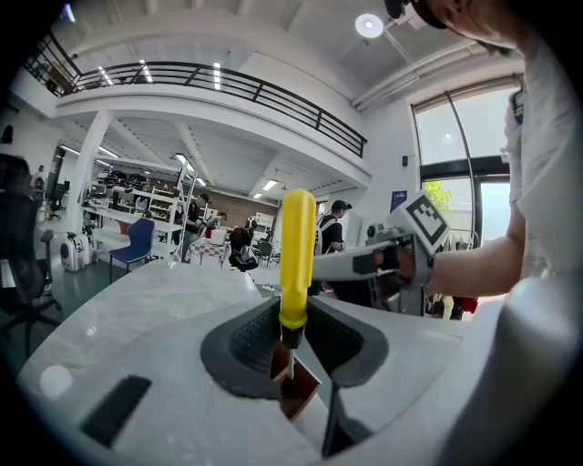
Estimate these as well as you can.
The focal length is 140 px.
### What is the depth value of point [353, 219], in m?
It's roughly 2.83 metres from the lens.

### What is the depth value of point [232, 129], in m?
It's roughly 1.73 metres from the lens.

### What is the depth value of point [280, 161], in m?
It's roughly 3.20 metres from the lens.

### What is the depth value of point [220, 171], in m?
It's roughly 4.32 metres from the lens.

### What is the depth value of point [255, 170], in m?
It's roughly 3.91 metres from the lens.

